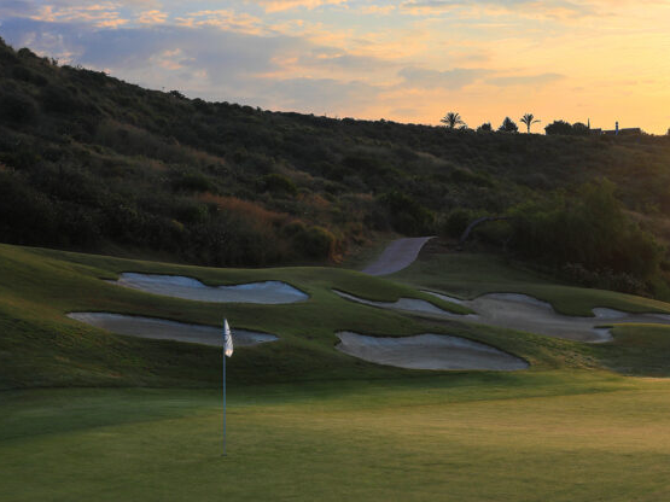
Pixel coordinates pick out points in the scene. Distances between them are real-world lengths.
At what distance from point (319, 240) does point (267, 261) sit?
121 inches

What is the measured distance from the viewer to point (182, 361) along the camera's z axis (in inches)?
832

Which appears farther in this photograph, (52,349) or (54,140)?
(54,140)

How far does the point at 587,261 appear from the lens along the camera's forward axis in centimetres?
4834

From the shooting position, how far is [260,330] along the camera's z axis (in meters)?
23.4

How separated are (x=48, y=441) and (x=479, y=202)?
58382 millimetres

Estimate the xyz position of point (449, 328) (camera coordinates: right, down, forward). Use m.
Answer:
(3.34, 2.27, 26.15)

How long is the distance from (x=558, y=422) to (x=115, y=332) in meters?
11.7

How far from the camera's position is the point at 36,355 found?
19082 mm

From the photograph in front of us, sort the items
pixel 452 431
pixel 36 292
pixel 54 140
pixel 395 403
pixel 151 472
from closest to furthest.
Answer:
pixel 151 472 < pixel 452 431 < pixel 395 403 < pixel 36 292 < pixel 54 140

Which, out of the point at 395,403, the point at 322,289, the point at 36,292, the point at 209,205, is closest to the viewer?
the point at 395,403

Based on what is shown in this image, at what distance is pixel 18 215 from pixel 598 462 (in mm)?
32748

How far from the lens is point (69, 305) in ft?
75.8

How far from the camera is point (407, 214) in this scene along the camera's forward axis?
5881 centimetres

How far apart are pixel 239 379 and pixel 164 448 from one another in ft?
27.9

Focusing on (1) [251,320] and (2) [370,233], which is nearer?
(1) [251,320]

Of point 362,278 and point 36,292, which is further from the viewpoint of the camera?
point 362,278

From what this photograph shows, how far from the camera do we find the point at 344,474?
9974 millimetres

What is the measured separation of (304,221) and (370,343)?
83.8 feet

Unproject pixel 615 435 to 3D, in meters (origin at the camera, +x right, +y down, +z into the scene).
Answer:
(4.03, 2.65, 12.72)

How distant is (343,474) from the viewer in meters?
9.98

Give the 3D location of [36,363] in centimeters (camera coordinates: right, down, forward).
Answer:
(-592, 226, 1861)

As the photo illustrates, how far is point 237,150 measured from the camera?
76713 mm
